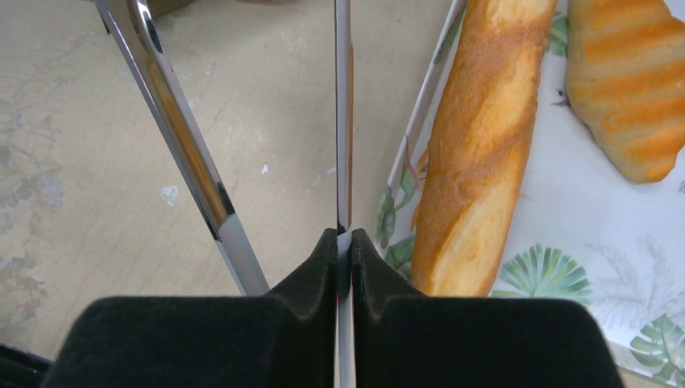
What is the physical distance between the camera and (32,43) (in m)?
0.290

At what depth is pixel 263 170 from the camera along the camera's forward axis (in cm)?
28.2

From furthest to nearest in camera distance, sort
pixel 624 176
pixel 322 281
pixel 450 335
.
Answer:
pixel 624 176, pixel 322 281, pixel 450 335

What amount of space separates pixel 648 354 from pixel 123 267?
0.428m

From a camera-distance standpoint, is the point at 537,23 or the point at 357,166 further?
the point at 357,166

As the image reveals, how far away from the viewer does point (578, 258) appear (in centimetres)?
26.2

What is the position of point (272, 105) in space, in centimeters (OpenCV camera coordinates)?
(-6.1, -7.4, 27.9)

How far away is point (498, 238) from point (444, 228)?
3.4 cm

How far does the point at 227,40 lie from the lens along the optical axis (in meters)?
0.278

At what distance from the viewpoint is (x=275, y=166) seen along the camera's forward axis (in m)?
0.282

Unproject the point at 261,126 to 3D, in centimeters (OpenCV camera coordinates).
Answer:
(-7.0, -5.8, 28.0)

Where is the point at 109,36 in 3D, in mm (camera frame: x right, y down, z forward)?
(-198, -134, 285)

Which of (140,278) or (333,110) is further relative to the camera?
(140,278)

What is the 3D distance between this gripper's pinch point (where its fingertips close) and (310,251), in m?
0.140

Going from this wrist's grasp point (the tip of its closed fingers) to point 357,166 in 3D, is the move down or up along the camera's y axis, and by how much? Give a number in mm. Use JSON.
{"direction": "up", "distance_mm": 41}

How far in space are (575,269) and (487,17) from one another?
0.638 feet

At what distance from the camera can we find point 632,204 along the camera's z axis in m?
0.256

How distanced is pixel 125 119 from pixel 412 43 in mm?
242

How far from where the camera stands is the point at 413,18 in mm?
266

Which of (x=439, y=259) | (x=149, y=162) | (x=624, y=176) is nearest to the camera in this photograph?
(x=439, y=259)

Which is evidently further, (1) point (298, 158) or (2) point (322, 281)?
(1) point (298, 158)

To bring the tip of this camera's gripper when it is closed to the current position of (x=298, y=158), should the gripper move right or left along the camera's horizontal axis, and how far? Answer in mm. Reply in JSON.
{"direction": "left", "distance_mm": 39}

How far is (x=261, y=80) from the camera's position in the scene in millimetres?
278

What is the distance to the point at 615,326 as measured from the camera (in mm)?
264

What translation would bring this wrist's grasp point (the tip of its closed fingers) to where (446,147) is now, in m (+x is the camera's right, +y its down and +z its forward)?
(0.066, -0.049, 0.080)

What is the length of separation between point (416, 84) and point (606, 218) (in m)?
0.175
